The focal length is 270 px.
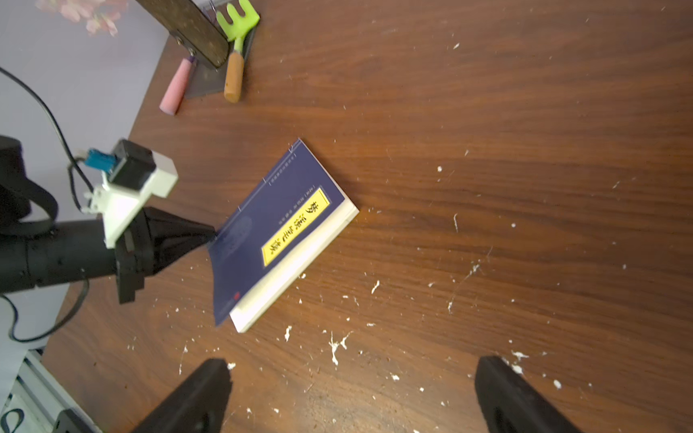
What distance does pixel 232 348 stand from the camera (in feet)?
1.024

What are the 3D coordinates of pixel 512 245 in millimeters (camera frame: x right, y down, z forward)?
(134, 22, 224)

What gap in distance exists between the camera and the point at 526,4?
27.5 cm

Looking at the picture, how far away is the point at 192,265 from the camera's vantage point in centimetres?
37.9

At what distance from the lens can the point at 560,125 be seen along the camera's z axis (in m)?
0.233

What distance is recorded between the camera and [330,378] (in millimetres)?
256

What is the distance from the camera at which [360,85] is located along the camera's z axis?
33.7 centimetres

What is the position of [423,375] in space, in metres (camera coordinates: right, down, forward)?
(0.063, 0.121, 0.225)

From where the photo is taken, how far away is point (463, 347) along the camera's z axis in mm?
219

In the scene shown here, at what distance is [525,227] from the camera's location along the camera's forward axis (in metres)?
0.224

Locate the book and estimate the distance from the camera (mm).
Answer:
(280,218), 329 mm

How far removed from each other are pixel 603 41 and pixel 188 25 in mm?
521

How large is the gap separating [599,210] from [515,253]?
64 millimetres

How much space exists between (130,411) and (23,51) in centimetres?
58.3

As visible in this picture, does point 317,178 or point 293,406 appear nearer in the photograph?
point 293,406

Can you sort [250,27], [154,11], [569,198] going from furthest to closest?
[250,27], [154,11], [569,198]

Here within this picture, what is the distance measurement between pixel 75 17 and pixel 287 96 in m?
0.447

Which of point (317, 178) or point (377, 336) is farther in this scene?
point (317, 178)
